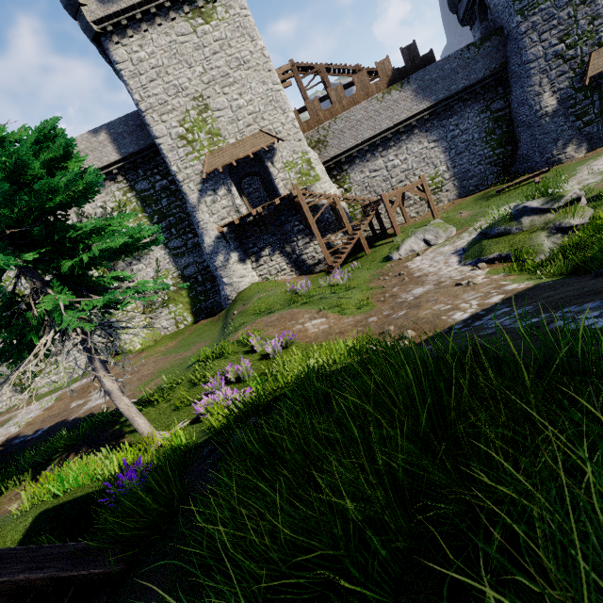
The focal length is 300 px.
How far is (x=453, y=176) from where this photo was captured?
977 inches

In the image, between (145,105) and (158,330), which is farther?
(158,330)

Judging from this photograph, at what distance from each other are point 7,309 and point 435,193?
89.6ft

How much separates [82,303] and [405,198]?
25.1 m

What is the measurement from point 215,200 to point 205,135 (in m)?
4.43

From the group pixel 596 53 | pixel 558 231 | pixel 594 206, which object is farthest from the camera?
pixel 596 53

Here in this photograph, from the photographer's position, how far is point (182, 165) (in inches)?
843

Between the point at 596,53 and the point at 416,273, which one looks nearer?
the point at 416,273

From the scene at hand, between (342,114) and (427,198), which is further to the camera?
(342,114)

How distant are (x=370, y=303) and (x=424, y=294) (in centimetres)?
244

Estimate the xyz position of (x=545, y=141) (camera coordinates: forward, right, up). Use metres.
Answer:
(21.34, 17.31, 11.31)

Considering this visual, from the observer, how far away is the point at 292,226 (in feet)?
76.2

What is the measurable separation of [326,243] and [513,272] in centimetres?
1546

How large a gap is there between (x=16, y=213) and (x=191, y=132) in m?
18.6

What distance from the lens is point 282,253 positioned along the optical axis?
23703 millimetres

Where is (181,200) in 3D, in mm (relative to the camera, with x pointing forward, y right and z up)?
(24531, -9774, 8241)

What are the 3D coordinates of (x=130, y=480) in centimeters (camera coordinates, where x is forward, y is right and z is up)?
(475, -269, -283)

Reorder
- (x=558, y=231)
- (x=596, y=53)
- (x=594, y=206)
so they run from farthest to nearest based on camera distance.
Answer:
1. (x=596, y=53)
2. (x=594, y=206)
3. (x=558, y=231)

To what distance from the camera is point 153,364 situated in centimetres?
1939

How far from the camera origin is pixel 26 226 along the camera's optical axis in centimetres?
617

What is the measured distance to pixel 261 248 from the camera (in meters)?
23.5

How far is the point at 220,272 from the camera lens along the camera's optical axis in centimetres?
2272

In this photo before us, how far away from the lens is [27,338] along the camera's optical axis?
648 cm
